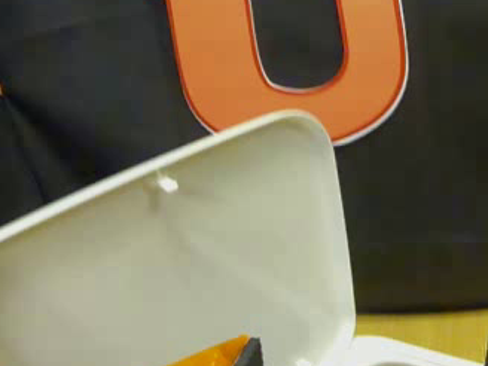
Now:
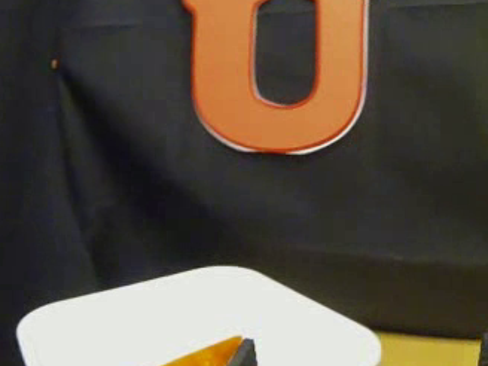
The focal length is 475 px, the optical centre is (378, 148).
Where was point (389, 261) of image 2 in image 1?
[468, 245]
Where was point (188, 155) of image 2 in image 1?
hidden
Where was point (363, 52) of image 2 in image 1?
[399, 10]
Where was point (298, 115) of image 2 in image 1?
[328, 97]
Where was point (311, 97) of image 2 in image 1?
[342, 73]
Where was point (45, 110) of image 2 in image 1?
[4, 146]
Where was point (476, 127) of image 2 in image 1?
out of view
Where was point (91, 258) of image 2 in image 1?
hidden
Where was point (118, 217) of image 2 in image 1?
hidden
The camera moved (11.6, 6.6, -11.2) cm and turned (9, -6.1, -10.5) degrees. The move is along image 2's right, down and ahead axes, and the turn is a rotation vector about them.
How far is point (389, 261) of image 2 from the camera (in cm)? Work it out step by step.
Match in image 1: (468, 245)
Lens distortion: too large to triangulate
Depth by eye: about 62.2 cm
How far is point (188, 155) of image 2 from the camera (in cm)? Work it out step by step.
Match in image 1: hidden, so can't triangulate
Depth by eye: about 67.3 cm
